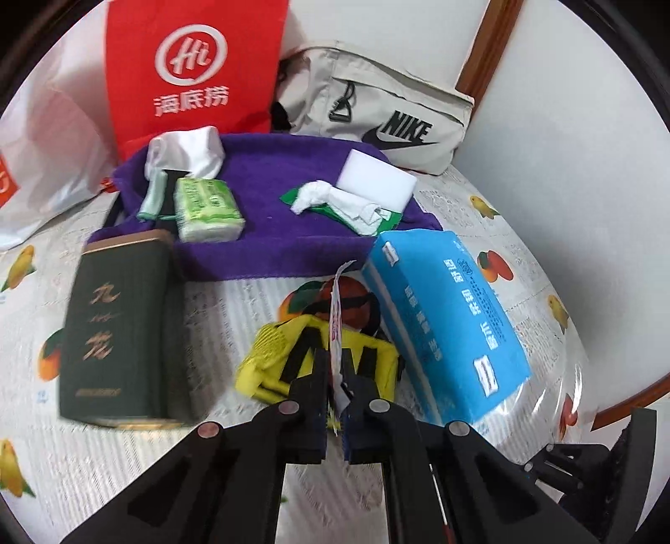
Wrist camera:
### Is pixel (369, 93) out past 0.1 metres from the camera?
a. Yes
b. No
a.

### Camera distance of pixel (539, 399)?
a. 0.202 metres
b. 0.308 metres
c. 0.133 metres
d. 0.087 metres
a.

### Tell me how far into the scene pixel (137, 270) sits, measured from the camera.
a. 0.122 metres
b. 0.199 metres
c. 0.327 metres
a.

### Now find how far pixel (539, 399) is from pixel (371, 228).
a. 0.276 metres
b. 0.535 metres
a.

